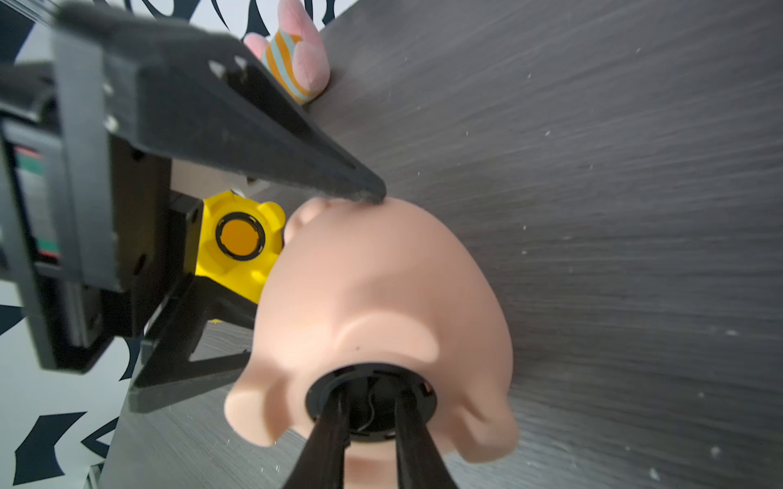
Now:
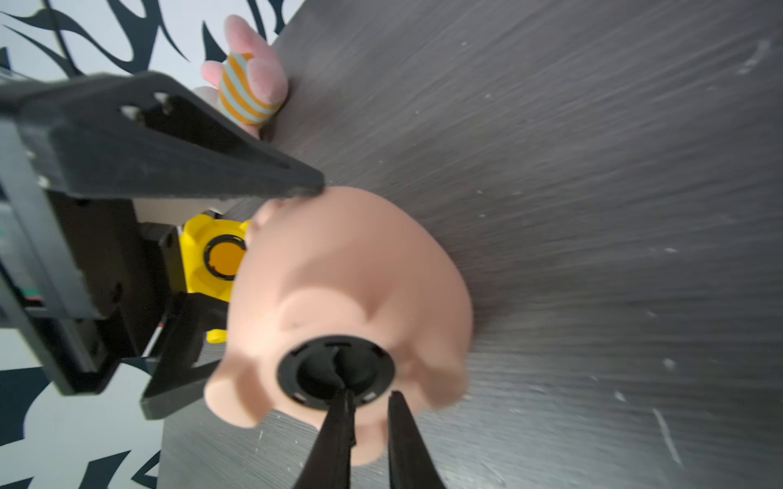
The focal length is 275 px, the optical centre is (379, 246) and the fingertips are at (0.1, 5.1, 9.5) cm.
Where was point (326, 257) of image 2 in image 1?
[393, 277]
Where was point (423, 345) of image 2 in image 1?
[475, 389]
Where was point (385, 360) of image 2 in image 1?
[430, 398]
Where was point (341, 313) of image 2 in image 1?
[407, 343]
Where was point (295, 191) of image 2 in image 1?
[361, 195]
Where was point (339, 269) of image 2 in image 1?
[409, 293]
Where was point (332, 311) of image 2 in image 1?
[398, 340]
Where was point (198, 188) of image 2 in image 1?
[271, 170]
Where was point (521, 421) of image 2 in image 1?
[537, 476]
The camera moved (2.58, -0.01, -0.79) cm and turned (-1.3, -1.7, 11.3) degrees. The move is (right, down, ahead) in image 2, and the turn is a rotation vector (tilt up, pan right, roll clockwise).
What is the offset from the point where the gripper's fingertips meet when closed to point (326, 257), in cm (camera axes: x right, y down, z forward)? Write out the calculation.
In image 1: (393, 277)
Lens distortion: small
With the camera's turn undone = (393, 277) rotated by (1.3, 1.7, -11.3) degrees = (406, 267)
Disparity in x = 406 - 326 = 80 px
Pixels from centre = 406 - 379 = 27 px
Depth = (focal length × move right - pixels from centre × move ahead) / disparity = (275 × 2.58 - 27 × (-0.79)) / 80 = (709.5 - (-21.33)) / 80 = 730.83 / 80 = 9.1 cm
Right of the camera = (x - centre x) × depth / focal length = (326 - 379) × 9.1 / 275 = -1.8 cm
Down from the camera = (y - centre y) × depth / focal length = (257 - 246) × 9.1 / 275 = 0.4 cm
Offset = (right, down, depth) - fingertips = (-1.8, 0.4, 9.1) - (0.1, 5.1, 9.5) = (-1.9, -4.7, -0.4) cm
If I closed now, would that point be between the fingertips? no
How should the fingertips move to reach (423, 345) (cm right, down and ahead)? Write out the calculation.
In image 1: (475, 389)
Lens distortion: small
With the camera's turn undone = (475, 389) rotated by (1.3, 1.7, -11.3) degrees = (509, 361)
Disparity in x = 509 - 423 = 86 px
Pixels from centre = 509 - 379 = 130 px
Depth = (focal length × move right - pixels from centre × move ahead) / disparity = (275 × 2.58 - 130 × (-0.79)) / 86 = (709.5 - (-102.7)) / 86 = 812.2 / 86 = 9.4 cm
Right of the camera ≈ 1.5 cm
Down from the camera ≈ 3.2 cm
Offset = (right, down, depth) - fingertips = (1.5, 3.2, 9.4) - (0.1, 5.1, 9.5) = (1.4, -1.9, -0.1) cm
If I closed now, would that point be between the fingertips? maybe
